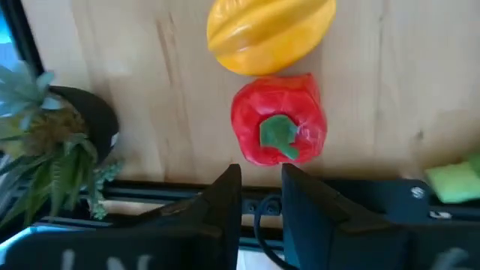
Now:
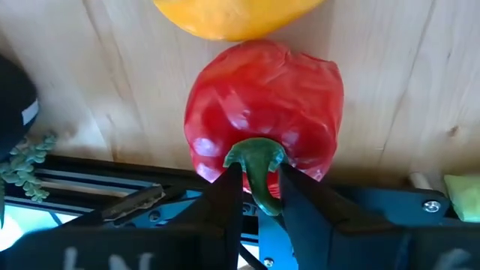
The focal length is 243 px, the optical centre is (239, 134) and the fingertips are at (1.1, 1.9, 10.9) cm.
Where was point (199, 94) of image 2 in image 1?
[237, 104]
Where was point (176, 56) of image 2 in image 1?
[222, 94]
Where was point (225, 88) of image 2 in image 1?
[252, 94]
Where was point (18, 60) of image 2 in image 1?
[112, 105]
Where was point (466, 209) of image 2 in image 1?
[443, 191]
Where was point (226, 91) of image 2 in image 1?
[252, 96]
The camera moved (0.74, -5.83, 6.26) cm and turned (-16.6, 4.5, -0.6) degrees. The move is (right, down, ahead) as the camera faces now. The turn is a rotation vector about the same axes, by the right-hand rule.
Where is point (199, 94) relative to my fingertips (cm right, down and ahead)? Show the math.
Same point in image 1: (237, 104)
Lens distortion: small
Corrected for the turn = (237, 104) rotated by (16.6, -4.5, 0.6) degrees = (217, 27)
Shift in y = 27 − 94 = -67 px
Pixels from centre = 27 − 134 = -107 px
Depth = (focal length × move down − pixels from centre × move ahead) ÷ shift = (243 × (-5.83) − (-107) × 6.26) ÷ (-67) = (-1416.69 − (-669.82)) ÷ (-67) = -746.87 ÷ (-67) = 11.1 cm
Right of the camera = (x − centre x) × depth ÷ focal length = (199 − 239) × 11.1 ÷ 243 = -1.8 cm
Down from the camera = (y − centre y) × depth ÷ focal length = (94 − 134) × 11.1 ÷ 243 = -1.8 cm
Offset = (right, down, depth) − fingertips = (-1.8, -1.8, 11.1) − (1.1, 1.9, 10.9) = (-2.9, -3.7, 0.2) cm
Between the fingers? no
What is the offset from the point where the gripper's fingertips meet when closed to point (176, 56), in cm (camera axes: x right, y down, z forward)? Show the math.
Same point in image 1: (222, 94)
Lens distortion: small
Corrected for the turn = (222, 94) rotated by (16.6, -4.5, 0.6) degrees = (201, 15)
Shift in y = 15 − 56 = -41 px
Pixels from centre = 15 − 134 = -119 px
Depth = (focal length × move down − pixels from centre × move ahead) ÷ shift = (243 × (-5.83) − (-119) × 6.26) ÷ (-41) = (-1416.69 − (-744.94)) ÷ (-41) = -671.75 ÷ (-41) = 16.4 cm
Right of the camera = (x − centre x) × depth ÷ focal length = (176 − 239) × 16.4 ÷ 243 = -4.3 cm
Down from the camera = (y − centre y) × depth ÷ focal length = (56 − 134) × 16.4 ÷ 243 = -5.3 cm
Offset = (right, down, depth) − fingertips = (-4.3, -5.3, 16.4) − (1.1, 1.9, 10.9) = (-5.4, -7.2, 5.5) cm
Between the fingers? no
